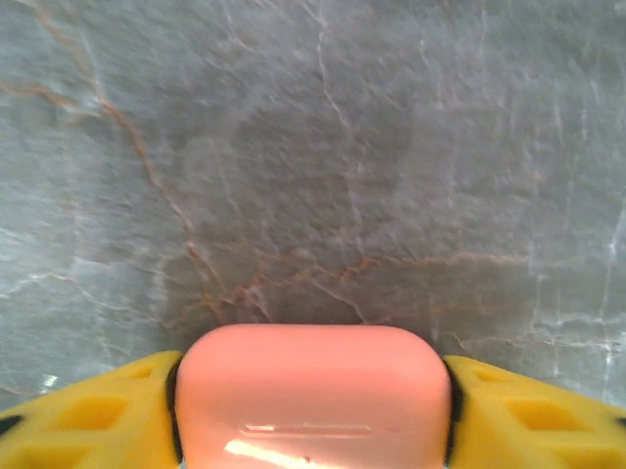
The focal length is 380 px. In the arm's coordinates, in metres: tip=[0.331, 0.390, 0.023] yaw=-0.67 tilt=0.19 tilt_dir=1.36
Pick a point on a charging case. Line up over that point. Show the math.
Charging case: at (311, 376)
Going straight down, the gripper lands at: (318, 374)
Offset right in the picture ≈ 0.000 m
Offset up in the picture ≈ 0.013 m
Picture right, in the arm's axes = (cos(yaw), sin(yaw)) = (cos(-0.67), sin(-0.67)) = (0.784, -0.621)
Picture up, in the arm's axes = (-sin(yaw), cos(yaw)) = (0.621, 0.784)
Move = offset right · picture right + offset up · picture up = 0.000 · (0.784, -0.621) + 0.013 · (0.621, 0.784) = (0.008, 0.010) m
Target = tip + move = (0.331, 0.390) + (0.008, 0.010) = (0.339, 0.400) m
Length of the move = √(0.008² + 0.010²) = 0.013 m
Already lined up (within 0.02 m)? 0.013 < 0.02, so yes
